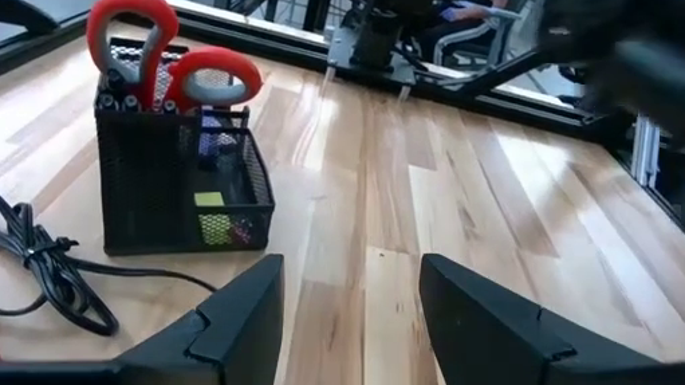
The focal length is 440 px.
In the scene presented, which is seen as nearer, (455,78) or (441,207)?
(441,207)

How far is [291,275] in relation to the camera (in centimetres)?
28.8

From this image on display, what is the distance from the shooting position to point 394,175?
0.432 metres

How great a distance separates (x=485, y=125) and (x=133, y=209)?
49.0cm

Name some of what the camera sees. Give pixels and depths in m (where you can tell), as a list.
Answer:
- black cable (23, 243)
- organizer (185, 189): 0.252 m

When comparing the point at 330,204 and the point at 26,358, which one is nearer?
the point at 26,358

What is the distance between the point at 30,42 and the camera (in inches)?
16.96

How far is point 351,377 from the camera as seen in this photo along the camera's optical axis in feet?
0.781

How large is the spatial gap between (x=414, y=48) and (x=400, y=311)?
46.1 centimetres

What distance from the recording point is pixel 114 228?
25.1 cm

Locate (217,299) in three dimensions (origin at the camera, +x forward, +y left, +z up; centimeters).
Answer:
(7.7, 2.2, -1.9)

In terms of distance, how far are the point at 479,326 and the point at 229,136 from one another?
32.6 cm

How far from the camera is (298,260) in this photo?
0.300 meters

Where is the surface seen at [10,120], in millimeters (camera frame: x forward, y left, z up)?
(346, 278, 61)

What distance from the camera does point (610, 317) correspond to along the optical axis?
339 mm

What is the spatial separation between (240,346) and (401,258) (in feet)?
0.903

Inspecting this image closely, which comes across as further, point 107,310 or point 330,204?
point 330,204

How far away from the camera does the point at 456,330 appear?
3.41 inches
